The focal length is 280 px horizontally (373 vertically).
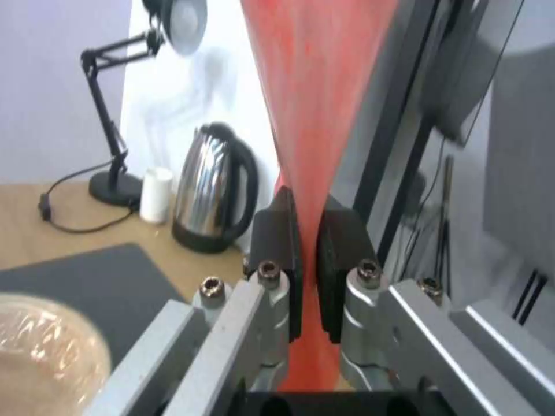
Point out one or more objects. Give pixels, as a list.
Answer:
- red translucent wall [318,86]

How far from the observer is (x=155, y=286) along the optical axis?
0.552 m

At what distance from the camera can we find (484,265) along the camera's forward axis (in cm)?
252.1

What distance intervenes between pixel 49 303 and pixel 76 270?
170 mm

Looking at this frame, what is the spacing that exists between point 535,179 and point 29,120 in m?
1.984

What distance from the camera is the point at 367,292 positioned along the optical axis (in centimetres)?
8.5

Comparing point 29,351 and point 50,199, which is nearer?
point 29,351

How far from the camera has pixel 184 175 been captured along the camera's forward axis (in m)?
0.692

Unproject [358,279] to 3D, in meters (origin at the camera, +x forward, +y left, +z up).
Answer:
(0.088, -0.025, -0.017)

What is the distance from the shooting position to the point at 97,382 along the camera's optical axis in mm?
303

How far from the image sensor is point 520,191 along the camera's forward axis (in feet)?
4.232

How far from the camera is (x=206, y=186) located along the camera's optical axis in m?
0.662

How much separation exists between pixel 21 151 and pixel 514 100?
1.993 metres

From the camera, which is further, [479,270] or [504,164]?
[479,270]

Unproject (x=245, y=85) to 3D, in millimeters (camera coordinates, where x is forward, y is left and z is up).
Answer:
(743, 88, 243)

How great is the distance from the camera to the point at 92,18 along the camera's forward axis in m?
0.963

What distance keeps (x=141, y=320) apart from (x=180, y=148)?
543 mm

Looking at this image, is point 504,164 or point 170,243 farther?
point 504,164
